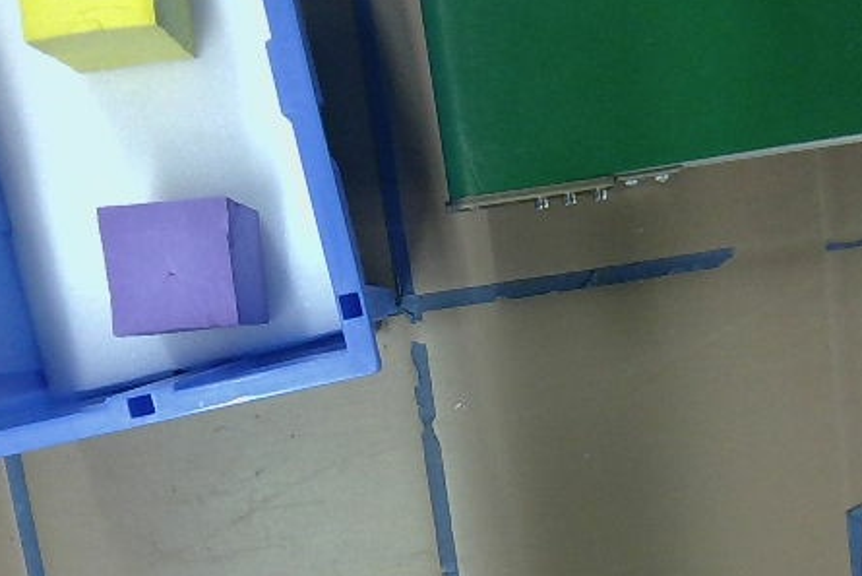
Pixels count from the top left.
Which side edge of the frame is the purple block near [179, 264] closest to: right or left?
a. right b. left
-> b.
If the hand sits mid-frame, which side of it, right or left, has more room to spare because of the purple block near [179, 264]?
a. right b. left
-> a.
